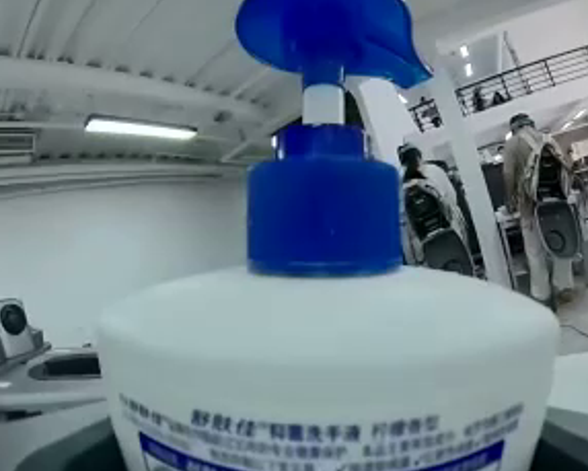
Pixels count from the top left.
Prompt: For the bottle at (327,455) and the spot at pixel (469,196), whose distance to the camera is larger?
Response: spot at pixel (469,196)

Prompt: which is nearer, the spot at pixel (62,157) or the spot at pixel (560,3)
Response: spot at pixel (560,3)

Prompt: In this image, which is closer: the spot at pixel (167,81) or the spot at pixel (288,465)?
Response: spot at pixel (288,465)

Prompt: Compute the depth of the spot at pixel (70,120) in camera coordinates. (in meters) Just the number.
Response: 2.61

Prompt: Is the spot at pixel (475,103) at less than 3 m from the camera? Reply YES or NO.
Response: NO

Prompt: What's the spatial distance between the bottle at (327,455) and the spot at pixel (560,3)? (in meters) Just the number.
Response: 3.95

